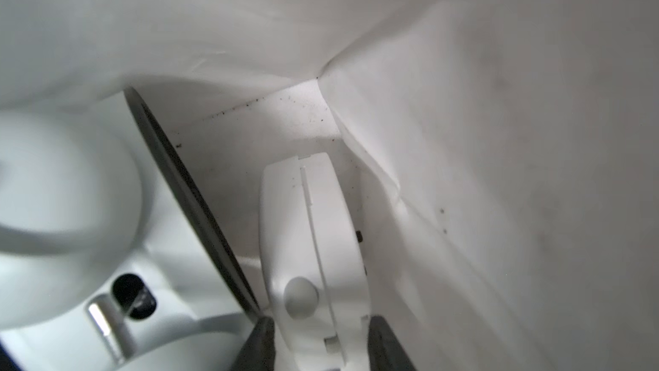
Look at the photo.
Towing the white twin-bell alarm clock at x=24, y=208 and the white round casing at x=307, y=248 away from the lens together, is the white twin-bell alarm clock at x=24, y=208 the trailing one?
yes
Reading this photo right to left, which comes first, the white round casing at x=307, y=248 or the white twin-bell alarm clock at x=24, y=208?
the white round casing
Suppose a toss meant for the white round casing at x=307, y=248 hit the white twin-bell alarm clock at x=24, y=208 instead. Did it go wide to the left or right of the target, as seen by the camera?
left
Under the convention that brightness falls off with distance from the lens in a depth image, which object shows up more dimly, the white twin-bell alarm clock at x=24, y=208 or the white round casing at x=307, y=248?
the white round casing
